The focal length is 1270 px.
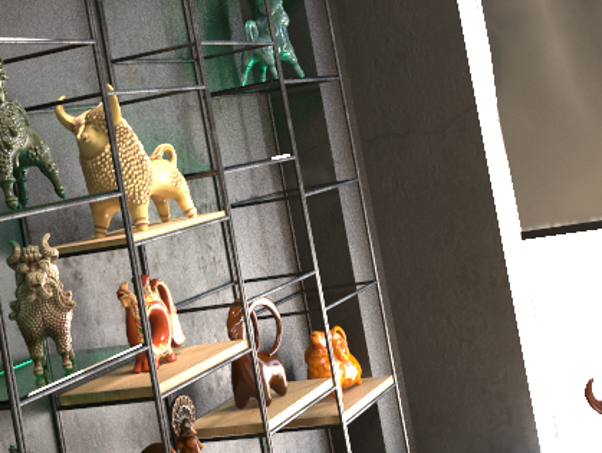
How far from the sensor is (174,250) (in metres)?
3.52

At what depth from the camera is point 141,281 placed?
3048 millimetres

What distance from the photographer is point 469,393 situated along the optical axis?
4450 millimetres

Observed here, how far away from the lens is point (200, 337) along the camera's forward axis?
3.59 meters

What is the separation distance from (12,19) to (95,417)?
3.14ft

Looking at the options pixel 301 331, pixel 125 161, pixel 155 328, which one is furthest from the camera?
pixel 301 331

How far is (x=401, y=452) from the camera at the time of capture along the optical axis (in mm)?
4406

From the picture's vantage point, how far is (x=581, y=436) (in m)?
4.59

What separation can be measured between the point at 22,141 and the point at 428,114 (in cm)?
209

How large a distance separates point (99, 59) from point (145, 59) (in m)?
0.74

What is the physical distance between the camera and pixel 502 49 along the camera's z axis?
4.25 meters

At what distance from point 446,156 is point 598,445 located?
1113mm

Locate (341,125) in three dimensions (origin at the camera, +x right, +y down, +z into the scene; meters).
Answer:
(0.14, -0.34, 4.32)

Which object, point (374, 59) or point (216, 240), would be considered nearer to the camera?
point (216, 240)

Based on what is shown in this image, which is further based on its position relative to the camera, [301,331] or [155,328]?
[301,331]

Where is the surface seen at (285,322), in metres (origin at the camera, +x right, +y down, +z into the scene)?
(-0.05, 0.30, 4.12)

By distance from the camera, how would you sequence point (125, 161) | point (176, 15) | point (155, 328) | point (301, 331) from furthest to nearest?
1. point (301, 331)
2. point (176, 15)
3. point (155, 328)
4. point (125, 161)

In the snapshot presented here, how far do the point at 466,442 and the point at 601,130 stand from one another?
1177 millimetres

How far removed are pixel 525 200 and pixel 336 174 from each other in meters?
0.64

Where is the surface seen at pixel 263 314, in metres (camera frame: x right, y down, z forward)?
(-0.12, 0.27, 3.98)

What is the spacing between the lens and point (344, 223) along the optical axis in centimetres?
422

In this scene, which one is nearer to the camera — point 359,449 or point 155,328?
point 155,328

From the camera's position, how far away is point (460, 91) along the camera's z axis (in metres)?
4.32
